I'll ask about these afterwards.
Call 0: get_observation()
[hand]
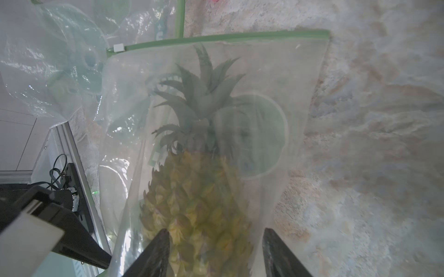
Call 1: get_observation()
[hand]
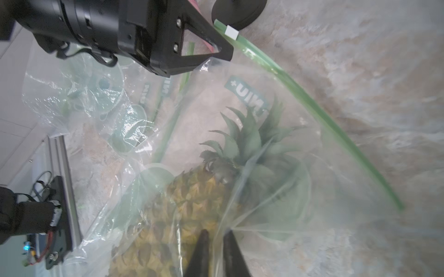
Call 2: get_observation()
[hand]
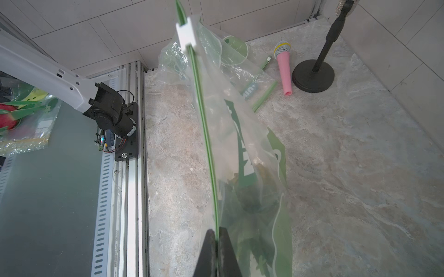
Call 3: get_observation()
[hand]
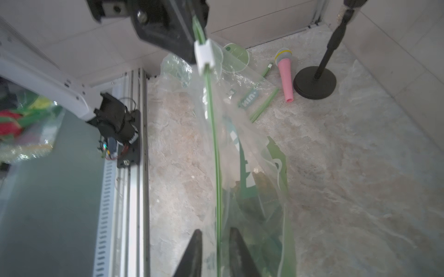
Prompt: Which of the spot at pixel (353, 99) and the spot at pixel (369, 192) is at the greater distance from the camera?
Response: The spot at pixel (353, 99)

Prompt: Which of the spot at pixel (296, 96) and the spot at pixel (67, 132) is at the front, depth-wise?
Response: The spot at pixel (296, 96)

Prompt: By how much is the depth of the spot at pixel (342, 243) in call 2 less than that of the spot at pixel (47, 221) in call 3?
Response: 5.1 inches

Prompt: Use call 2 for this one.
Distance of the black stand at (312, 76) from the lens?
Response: 18.7 inches

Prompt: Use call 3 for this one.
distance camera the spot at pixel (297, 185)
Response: 15.0 inches

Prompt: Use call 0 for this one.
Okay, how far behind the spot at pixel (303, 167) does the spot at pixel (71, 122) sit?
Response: 12.1 inches

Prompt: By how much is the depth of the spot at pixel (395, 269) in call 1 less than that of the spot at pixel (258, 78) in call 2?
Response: 14.4 inches

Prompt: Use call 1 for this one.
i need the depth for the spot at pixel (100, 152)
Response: 15.3 inches

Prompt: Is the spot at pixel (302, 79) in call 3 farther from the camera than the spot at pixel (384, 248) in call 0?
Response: Yes

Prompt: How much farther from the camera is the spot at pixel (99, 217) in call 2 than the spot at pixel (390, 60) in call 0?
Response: 11.1 inches

